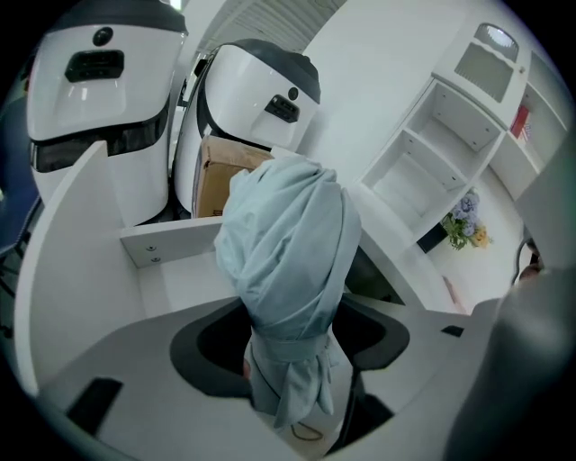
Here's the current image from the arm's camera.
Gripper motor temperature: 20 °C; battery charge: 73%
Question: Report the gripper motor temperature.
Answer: The gripper motor temperature is 20 °C.

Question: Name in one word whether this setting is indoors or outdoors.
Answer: Indoors

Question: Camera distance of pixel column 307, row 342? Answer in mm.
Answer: Somewhere near 71 mm.

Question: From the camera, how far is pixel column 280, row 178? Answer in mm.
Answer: Roughly 72 mm.

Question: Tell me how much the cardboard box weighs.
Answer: I can't tell the box's weight from a photo.

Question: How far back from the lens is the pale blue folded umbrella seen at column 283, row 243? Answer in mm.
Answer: I'd say 66 mm.

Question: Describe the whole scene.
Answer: A gripper holds a bundle of pale blue fabric, tied near one end, above white furniture. Behind it are two white and black machines and a brown cardboard box. On the right are white shelves, a cabinet door with a glass-like panel, and some purple and yellow flowers.

